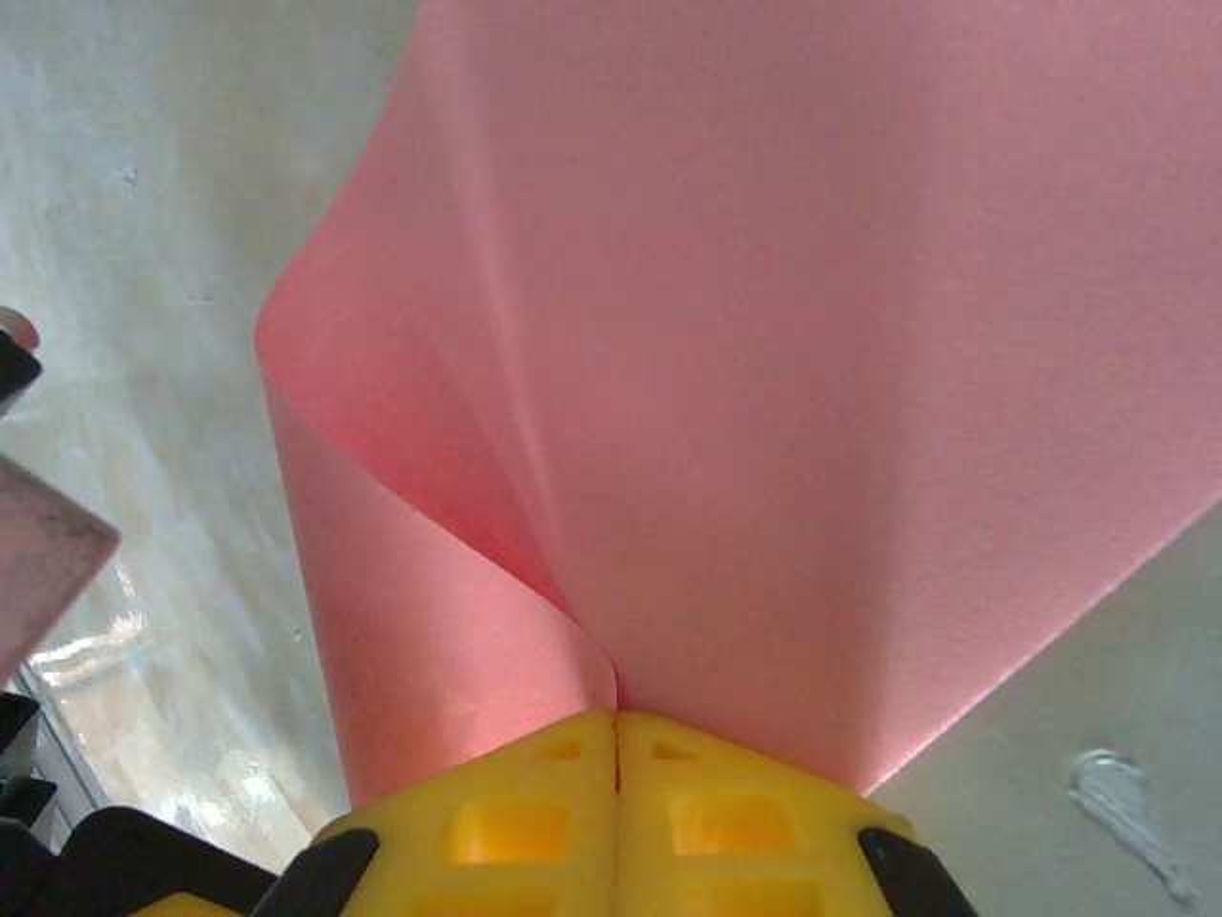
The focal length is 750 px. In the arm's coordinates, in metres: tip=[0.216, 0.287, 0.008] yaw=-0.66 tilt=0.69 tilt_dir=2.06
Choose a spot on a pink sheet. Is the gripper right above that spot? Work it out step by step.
Pink sheet: pixel (774, 339)
Where the gripper would land: (621, 746)
Error right in the image: about 0.019 m
Error up in the image: about 0.051 m
Image right, in the arm's axes = (cos(yaw), sin(yaw)) = (cos(-0.66), sin(-0.66)) = (0.790, -0.613)
Image up, in the arm's axes = (-sin(yaw), cos(yaw)) = (0.613, 0.790)
Move = error right * image right + error up * image up = 0.019 * (0.790, -0.613) + 0.051 * (0.613, 0.790) = (0.046, 0.029) m
Goal = tip + move = (0.216, 0.287) + (0.046, 0.029) = (0.262, 0.316) m
Length of the move = sqrt(0.046^2 + 0.029^2) = 0.054 m
Lined up (within 0.02 m)? 0.054 >= 0.02, so no
